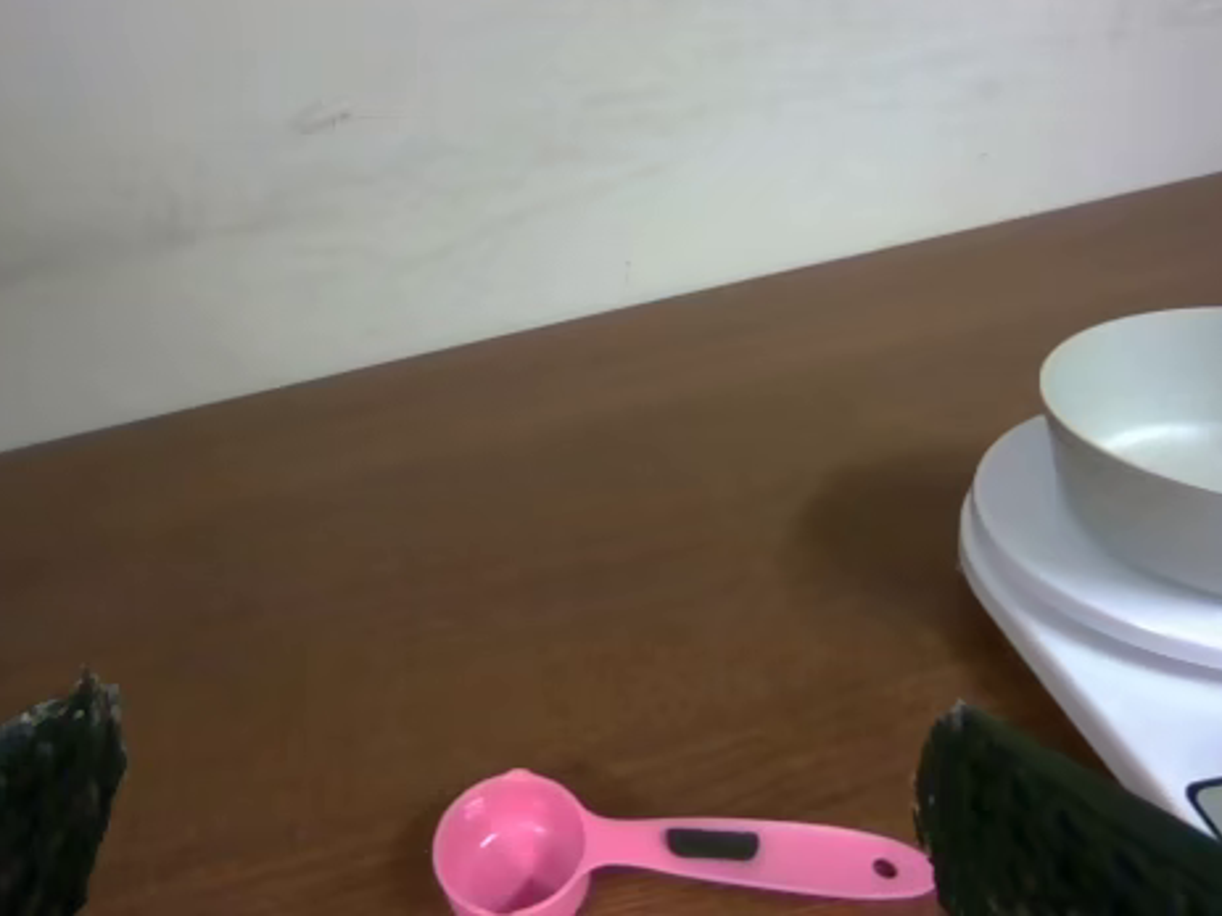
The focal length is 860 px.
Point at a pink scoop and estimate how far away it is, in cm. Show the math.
Position in the image: (523, 846)
Endpoints: (436, 843), (901, 843)
Span in the image = 901 − 436 = 465 px
Real span ≈ 13.5 cm
Depth = focal length × real span / span in the image = 860 × 13.5 / 465 = 25.0 cm
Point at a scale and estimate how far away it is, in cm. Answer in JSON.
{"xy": [1215, 690], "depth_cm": 24.4}
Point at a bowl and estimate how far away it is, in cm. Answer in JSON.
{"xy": [1210, 402], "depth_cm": 30.9}
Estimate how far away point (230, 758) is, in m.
0.327
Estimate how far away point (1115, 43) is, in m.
0.578
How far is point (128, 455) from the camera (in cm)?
57.7
